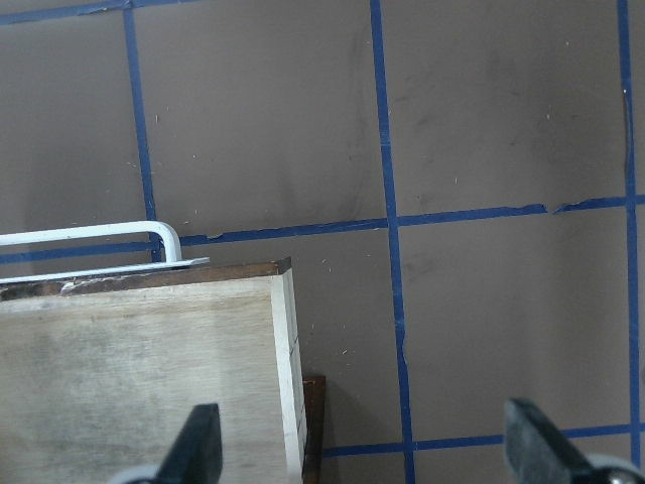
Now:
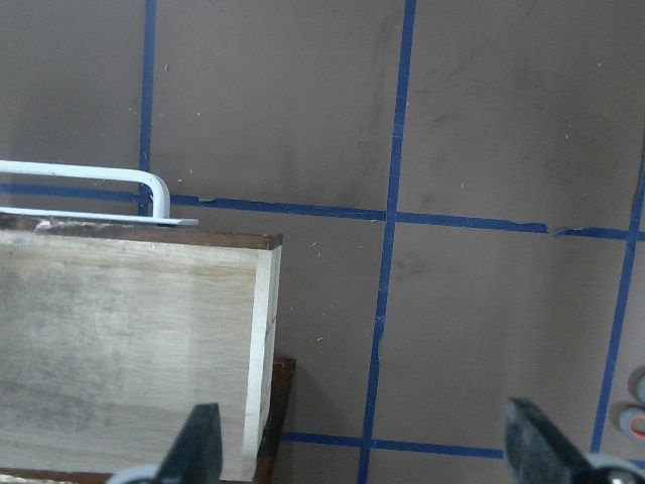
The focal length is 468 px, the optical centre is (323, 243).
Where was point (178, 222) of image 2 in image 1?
[191, 262]
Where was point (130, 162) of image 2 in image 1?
[137, 213]
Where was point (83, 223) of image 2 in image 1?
[103, 278]
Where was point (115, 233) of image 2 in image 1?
[134, 283]
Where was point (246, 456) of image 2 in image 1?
[292, 475]
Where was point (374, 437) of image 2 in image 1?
[415, 439]
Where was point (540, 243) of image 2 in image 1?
[542, 223]
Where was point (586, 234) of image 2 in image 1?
[584, 206]
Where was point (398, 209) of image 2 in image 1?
[398, 213]
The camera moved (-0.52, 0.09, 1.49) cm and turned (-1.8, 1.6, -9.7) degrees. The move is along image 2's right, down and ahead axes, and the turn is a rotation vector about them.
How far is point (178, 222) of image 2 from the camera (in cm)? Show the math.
Match in image 1: (191, 262)
Lens distortion: small
Without the rotation = (191, 262) rotated by (1.8, -1.6, 9.7) degrees = (177, 224)
Disparity in y = 224 - 222 = 2 px, too small to triangulate
Depth by eye ≈ 29.9 cm
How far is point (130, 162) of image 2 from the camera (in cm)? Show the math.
Match in image 1: (137, 213)
Lens distortion: small
Without the rotation = (137, 213) rotated by (1.8, -1.6, 9.7) degrees = (130, 165)
Disparity in y = 165 - 162 = 3 px, too small to triangulate
Depth by eye ≈ 45.9 cm
